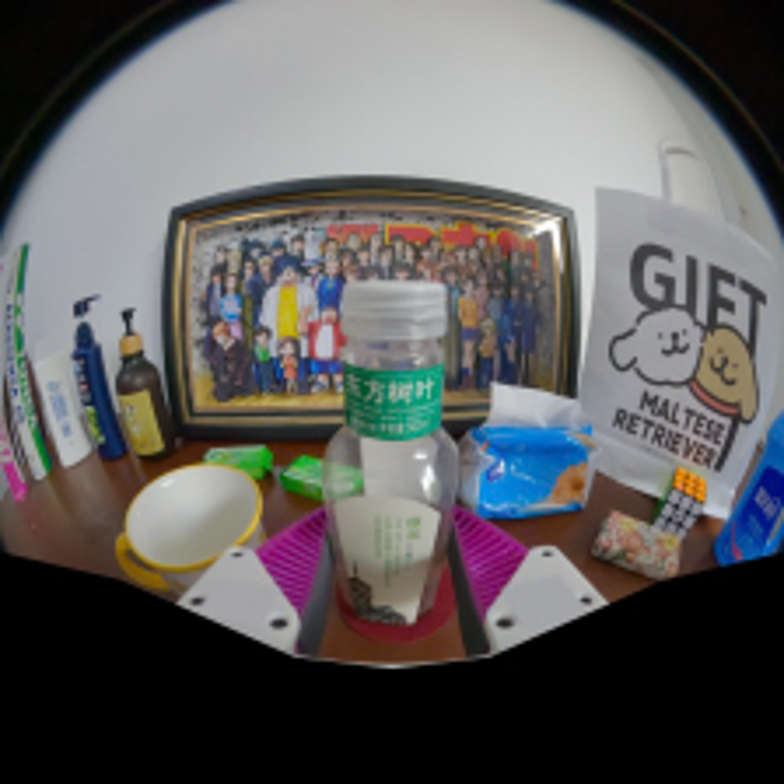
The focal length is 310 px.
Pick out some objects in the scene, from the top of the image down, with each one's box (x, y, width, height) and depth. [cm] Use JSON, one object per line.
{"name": "framed picture", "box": [164, 178, 417, 263], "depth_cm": 34.7}
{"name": "brown pump bottle", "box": [116, 308, 59, 150], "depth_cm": 29.1}
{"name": "blue tissue pack", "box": [462, 427, 133, 91], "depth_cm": 25.2}
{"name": "green snack packet", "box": [203, 444, 70, 36], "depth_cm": 30.8}
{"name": "green snack packet", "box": [280, 455, 84, 45], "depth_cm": 28.5}
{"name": "white and yellow mug", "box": [116, 466, 150, 129], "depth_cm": 16.4}

